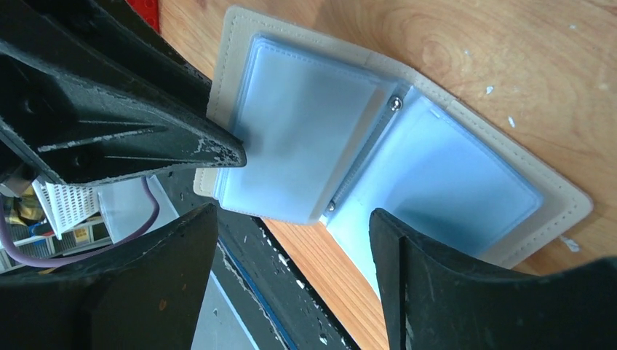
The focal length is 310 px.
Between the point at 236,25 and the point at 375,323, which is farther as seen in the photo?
the point at 375,323

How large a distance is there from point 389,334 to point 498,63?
106 mm

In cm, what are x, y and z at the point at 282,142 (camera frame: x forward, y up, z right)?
(14.2, 1.4, -1.0)

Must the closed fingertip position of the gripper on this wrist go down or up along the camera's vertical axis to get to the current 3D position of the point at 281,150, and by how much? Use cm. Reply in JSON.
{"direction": "up", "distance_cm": 2.8}

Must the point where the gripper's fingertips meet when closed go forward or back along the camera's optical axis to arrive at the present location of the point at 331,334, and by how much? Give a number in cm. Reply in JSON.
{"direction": "forward", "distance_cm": 6.8}

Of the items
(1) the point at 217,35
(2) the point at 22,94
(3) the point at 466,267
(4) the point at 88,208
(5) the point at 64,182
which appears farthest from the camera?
(4) the point at 88,208

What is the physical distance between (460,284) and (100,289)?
0.241ft

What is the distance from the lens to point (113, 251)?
0.09m

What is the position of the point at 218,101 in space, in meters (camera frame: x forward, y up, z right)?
(0.130, 0.030, -0.036)

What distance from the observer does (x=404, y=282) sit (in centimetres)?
9.5

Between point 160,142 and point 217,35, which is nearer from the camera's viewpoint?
point 160,142

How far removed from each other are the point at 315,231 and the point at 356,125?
0.299ft

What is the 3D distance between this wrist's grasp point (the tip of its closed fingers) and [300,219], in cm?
2.5

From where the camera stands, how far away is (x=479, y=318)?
0.06 meters

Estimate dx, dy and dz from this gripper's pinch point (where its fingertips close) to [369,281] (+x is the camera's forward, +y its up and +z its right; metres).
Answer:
(0.028, -0.044, 0.043)

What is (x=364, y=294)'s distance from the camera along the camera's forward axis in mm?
186

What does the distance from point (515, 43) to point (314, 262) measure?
0.540ft

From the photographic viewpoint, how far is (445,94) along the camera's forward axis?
0.13m

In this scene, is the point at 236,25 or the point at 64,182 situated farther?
the point at 64,182

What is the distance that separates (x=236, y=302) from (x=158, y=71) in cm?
25.2

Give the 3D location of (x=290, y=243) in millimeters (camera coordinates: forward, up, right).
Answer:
(230, -52, -11)

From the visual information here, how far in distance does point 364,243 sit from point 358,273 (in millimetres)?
28

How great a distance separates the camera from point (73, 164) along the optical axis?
13.6 cm

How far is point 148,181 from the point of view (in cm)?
43.9

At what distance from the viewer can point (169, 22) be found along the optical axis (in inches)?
11.70

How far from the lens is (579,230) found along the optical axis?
0.10 metres

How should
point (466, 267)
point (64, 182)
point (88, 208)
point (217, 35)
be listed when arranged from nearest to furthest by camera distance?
point (466, 267) < point (64, 182) < point (217, 35) < point (88, 208)
